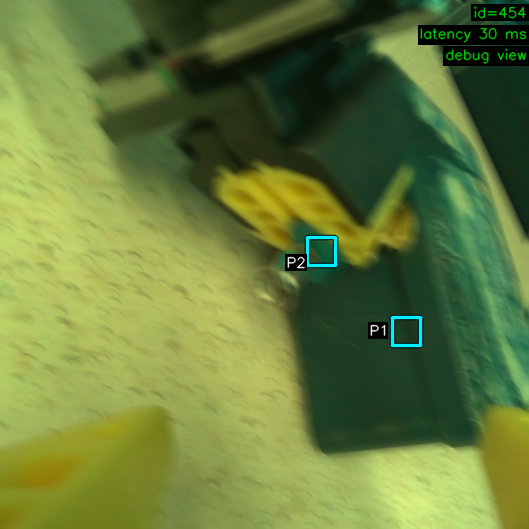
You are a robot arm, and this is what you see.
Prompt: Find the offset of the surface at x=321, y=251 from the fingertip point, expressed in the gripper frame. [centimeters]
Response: left: 0.1 cm, up: 1.0 cm, forward: 7.1 cm

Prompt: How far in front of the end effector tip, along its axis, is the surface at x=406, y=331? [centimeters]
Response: 6.9 cm

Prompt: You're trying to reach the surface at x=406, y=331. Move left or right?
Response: right

